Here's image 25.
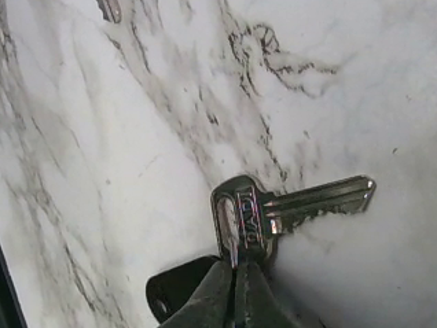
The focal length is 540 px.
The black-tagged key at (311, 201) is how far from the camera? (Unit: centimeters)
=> About 13.3 centimeters.
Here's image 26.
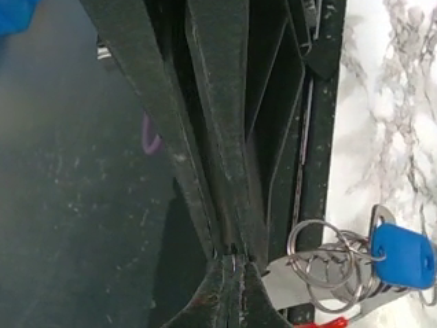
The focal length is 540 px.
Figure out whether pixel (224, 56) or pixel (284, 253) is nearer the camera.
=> Pixel (224, 56).
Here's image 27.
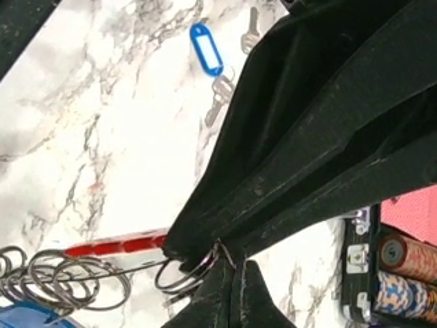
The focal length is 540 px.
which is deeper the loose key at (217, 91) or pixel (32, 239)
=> The loose key at (217, 91).
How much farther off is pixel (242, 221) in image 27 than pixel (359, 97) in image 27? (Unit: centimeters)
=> About 2.5 centimeters.
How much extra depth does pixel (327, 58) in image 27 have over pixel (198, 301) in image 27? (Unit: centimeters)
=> About 4.6 centimeters.
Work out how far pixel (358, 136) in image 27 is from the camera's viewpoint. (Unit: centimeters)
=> About 14.6 centimeters.
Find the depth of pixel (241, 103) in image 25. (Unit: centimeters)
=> About 14.7 centimeters.
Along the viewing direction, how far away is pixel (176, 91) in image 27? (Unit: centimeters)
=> About 46.1 centimeters.
